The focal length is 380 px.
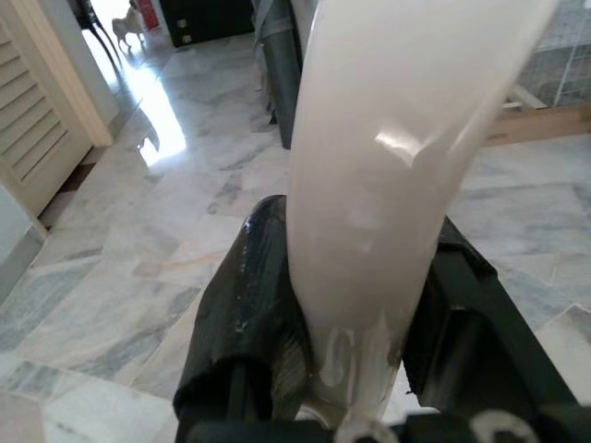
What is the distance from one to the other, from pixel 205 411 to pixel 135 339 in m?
1.02

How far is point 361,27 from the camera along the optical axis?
75 millimetres

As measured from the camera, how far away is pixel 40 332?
104.6 centimetres

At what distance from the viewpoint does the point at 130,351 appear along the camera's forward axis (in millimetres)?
955

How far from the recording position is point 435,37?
2.77 inches

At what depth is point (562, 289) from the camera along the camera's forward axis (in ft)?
3.04

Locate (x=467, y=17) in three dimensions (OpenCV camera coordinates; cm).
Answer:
(3.1, -3.5, 6.6)

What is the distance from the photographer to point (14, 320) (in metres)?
1.09

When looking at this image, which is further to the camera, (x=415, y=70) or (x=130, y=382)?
(x=130, y=382)

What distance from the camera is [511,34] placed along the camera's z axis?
66 millimetres

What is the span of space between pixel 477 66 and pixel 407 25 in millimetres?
16

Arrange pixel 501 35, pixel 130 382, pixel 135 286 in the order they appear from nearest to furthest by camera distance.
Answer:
1. pixel 501 35
2. pixel 130 382
3. pixel 135 286

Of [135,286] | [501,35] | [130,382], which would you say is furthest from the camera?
[135,286]

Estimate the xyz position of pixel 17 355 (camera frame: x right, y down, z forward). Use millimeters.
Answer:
(-749, 378, 1001)

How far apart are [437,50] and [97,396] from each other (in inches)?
41.46

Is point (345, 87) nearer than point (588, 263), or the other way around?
point (345, 87)

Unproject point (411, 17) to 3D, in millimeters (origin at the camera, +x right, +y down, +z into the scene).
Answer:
(22, -37, 70)

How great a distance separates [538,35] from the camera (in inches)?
2.71

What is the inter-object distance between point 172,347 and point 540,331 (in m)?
0.89

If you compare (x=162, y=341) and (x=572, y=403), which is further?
(x=162, y=341)

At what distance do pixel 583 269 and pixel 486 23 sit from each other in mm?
1155

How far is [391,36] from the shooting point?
7.4 cm

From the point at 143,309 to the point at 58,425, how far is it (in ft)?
1.03
